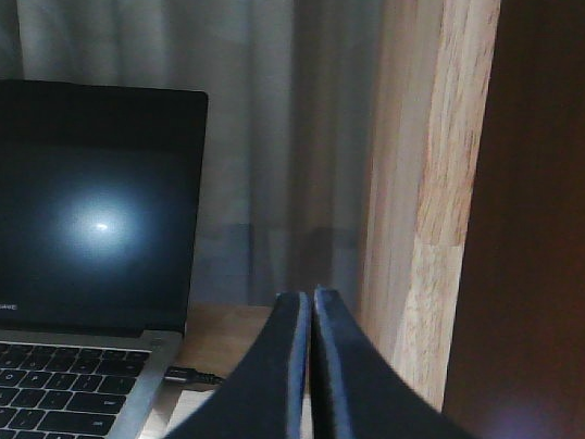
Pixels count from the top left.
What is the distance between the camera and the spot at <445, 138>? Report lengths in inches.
8.7 inches
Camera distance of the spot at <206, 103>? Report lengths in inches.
19.6 inches
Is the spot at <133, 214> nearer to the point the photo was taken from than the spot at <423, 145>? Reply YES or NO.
NO
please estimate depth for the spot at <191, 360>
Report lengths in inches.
18.8 inches
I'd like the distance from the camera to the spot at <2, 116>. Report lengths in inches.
19.6 inches
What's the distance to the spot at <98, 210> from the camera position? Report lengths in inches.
19.3 inches
